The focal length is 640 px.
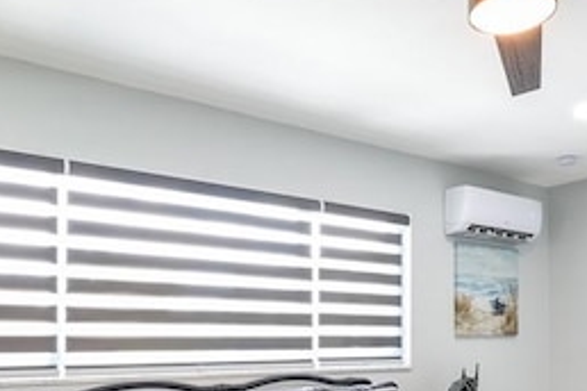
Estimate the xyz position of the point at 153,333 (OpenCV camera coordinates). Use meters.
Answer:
(-0.68, 0.69, 3.10)

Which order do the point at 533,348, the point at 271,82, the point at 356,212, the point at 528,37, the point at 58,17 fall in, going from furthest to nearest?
the point at 533,348 → the point at 356,212 → the point at 271,82 → the point at 58,17 → the point at 528,37

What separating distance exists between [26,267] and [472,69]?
2169mm

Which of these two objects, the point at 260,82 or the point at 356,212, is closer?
the point at 260,82

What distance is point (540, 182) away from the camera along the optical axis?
493cm

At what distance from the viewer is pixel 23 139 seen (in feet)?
9.66

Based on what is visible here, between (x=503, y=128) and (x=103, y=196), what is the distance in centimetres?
224

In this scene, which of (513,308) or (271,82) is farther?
(513,308)

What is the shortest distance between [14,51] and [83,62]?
27cm

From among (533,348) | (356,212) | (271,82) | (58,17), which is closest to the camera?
(58,17)

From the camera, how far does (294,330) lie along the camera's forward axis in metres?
3.57

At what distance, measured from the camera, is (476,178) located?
4.60 m

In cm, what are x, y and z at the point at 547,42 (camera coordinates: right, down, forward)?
(104, -61, 267)

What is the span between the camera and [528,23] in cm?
187

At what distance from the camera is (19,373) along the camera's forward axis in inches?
109

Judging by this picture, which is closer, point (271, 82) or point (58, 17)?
point (58, 17)

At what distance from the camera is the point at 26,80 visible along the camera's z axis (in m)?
3.00

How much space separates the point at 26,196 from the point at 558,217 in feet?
12.6

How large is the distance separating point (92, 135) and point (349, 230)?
62.8 inches

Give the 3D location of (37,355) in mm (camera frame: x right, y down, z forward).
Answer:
(-1126, 724, 2814)

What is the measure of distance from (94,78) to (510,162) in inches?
108

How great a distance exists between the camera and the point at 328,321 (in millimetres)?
3724

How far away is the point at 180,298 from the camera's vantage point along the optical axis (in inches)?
127
